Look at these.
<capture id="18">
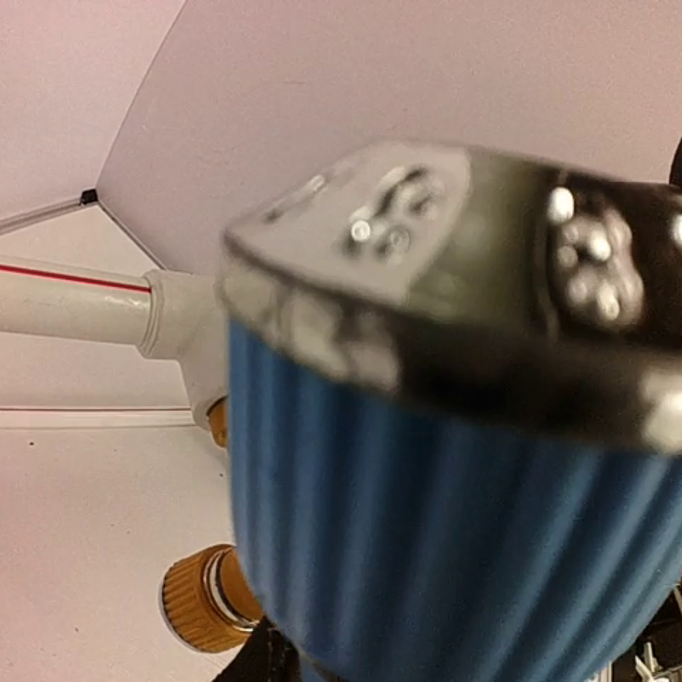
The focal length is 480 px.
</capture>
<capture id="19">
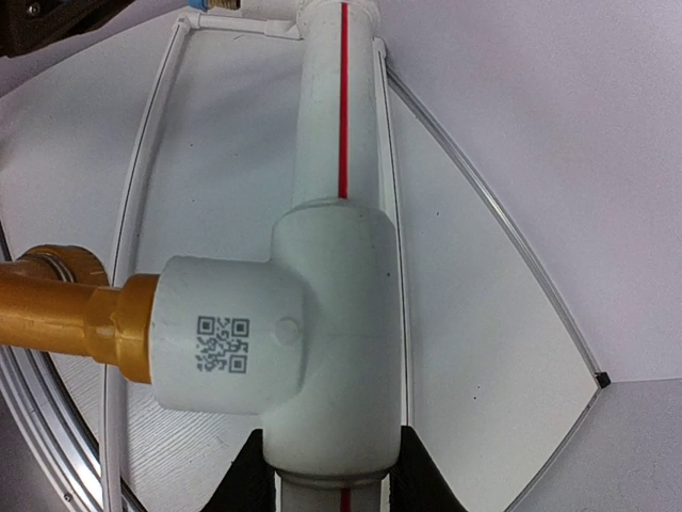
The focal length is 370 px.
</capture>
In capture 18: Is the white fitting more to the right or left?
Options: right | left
left
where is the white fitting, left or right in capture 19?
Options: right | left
left
